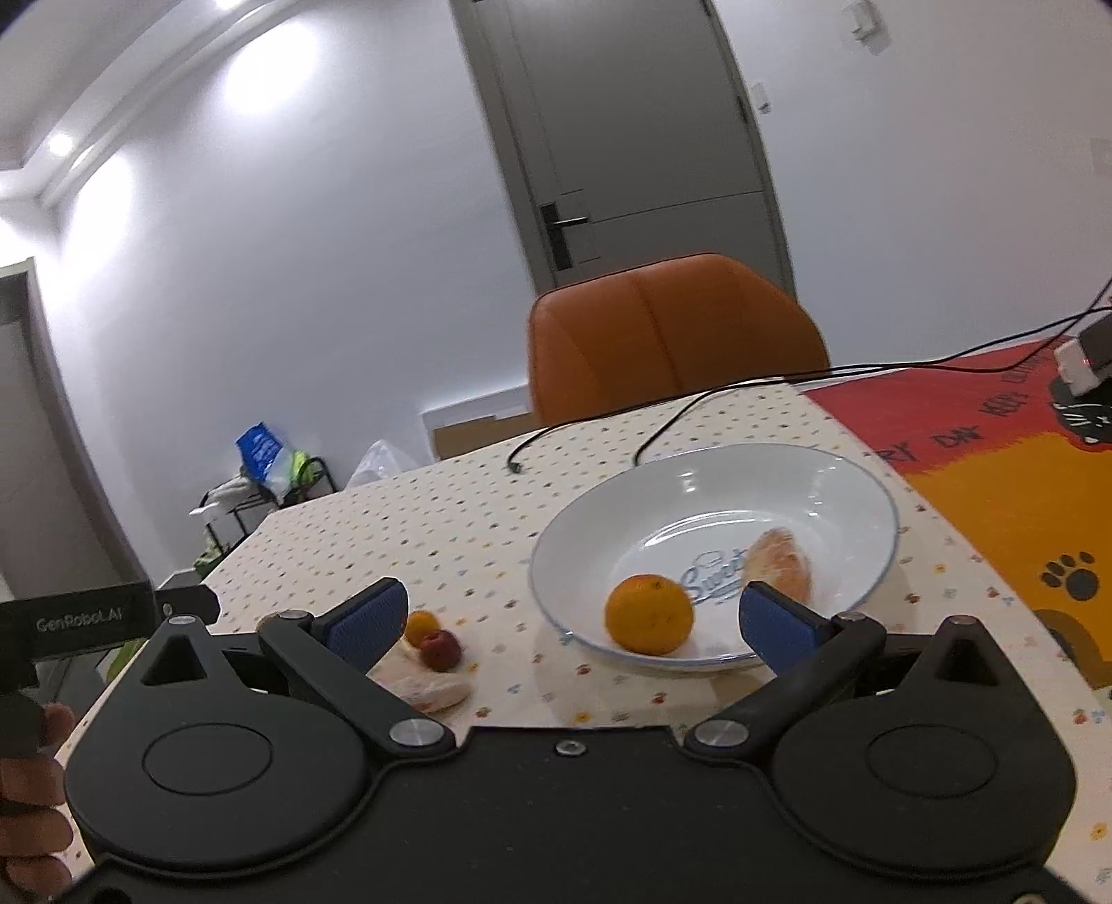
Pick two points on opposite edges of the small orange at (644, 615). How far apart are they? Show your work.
True span: about 4.3 cm
Opposite edges: (604, 615), (693, 615)
Span in pixels = 693 - 604 = 89 px
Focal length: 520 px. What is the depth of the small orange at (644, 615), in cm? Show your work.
Depth = focal length * true span / span in pixels = 520 * 4.3 / 89 = 25.1 cm
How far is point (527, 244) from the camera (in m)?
1.647
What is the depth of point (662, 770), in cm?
5.1
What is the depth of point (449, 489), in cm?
54.6
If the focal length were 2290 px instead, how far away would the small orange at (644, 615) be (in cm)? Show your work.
Depth = focal length * true span / span in pixels = 2290 * 4.3 / 89 = 110.6 cm
